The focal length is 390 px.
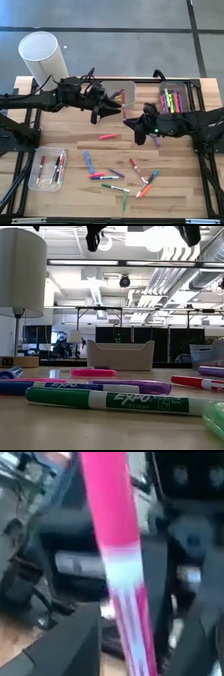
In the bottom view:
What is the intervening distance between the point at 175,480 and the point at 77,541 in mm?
65

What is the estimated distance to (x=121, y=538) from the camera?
11.5cm

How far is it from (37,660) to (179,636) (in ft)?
0.345

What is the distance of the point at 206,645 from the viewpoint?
0.166m

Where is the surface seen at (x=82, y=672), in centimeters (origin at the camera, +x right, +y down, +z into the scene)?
(-0.6, 2.2, 7.9)

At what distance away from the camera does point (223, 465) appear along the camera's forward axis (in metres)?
0.182

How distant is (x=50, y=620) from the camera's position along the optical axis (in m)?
0.625

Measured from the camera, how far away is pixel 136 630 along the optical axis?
132 millimetres

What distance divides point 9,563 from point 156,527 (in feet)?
1.606

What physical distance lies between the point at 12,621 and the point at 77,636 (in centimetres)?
55.0

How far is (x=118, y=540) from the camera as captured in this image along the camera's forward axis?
11.5cm

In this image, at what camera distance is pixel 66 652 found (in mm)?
74

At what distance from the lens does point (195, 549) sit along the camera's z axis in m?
0.205

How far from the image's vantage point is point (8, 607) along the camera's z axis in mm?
602

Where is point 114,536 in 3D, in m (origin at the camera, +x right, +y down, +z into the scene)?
(0.001, -0.008, 0.115)

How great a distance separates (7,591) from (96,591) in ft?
1.246

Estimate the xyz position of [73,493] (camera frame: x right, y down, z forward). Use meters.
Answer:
(-0.053, -0.099, 0.540)
